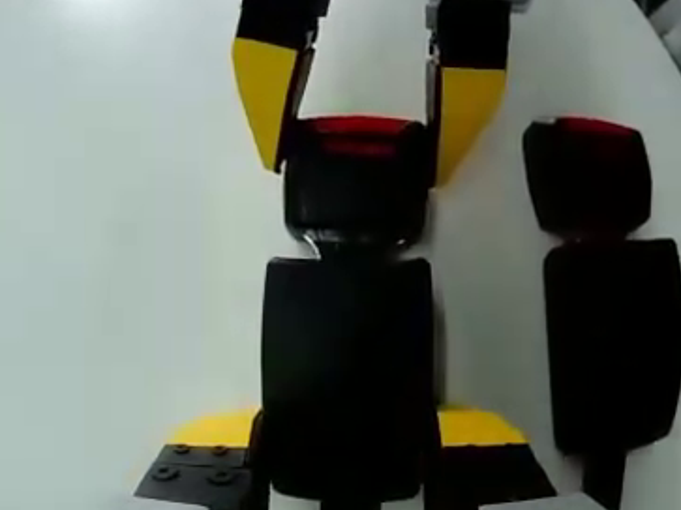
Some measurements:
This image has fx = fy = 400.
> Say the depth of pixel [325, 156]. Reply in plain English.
Measured from the camera, pixel [325, 156] is 0.13 m away.
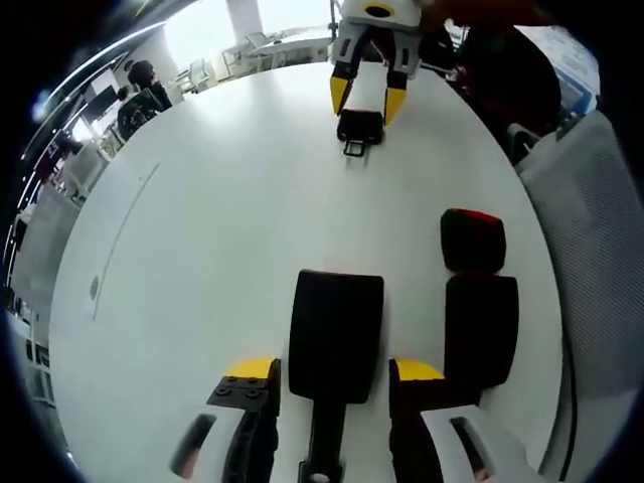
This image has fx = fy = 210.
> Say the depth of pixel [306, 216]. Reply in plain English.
Measured from the camera, pixel [306, 216] is 0.17 m away.
